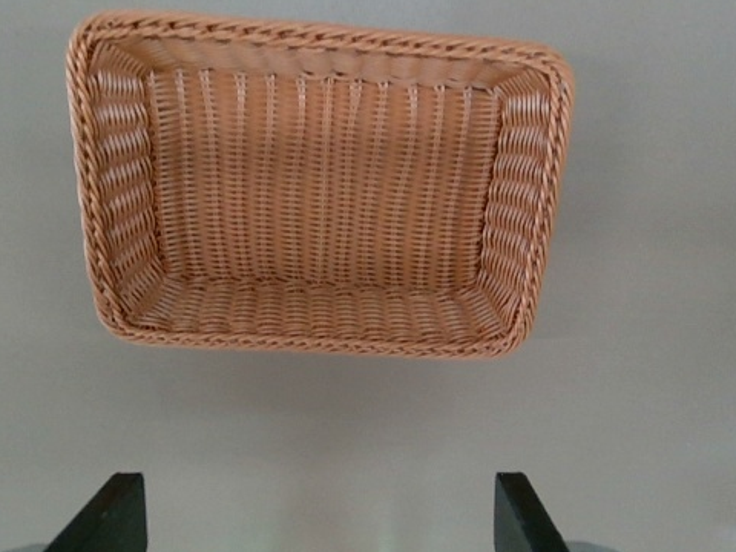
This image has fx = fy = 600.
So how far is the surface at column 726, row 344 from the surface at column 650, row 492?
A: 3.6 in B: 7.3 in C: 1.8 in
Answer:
B: 7.3 in
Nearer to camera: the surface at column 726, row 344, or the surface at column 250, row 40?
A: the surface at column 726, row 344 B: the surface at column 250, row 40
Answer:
B: the surface at column 250, row 40
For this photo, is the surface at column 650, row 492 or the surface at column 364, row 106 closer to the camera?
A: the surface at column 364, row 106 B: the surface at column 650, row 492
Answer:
A: the surface at column 364, row 106
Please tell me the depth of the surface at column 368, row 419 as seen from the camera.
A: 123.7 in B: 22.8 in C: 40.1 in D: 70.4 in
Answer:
B: 22.8 in
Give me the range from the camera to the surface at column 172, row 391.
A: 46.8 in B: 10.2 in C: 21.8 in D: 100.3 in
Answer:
C: 21.8 in
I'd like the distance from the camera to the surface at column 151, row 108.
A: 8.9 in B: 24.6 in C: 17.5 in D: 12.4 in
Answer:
C: 17.5 in
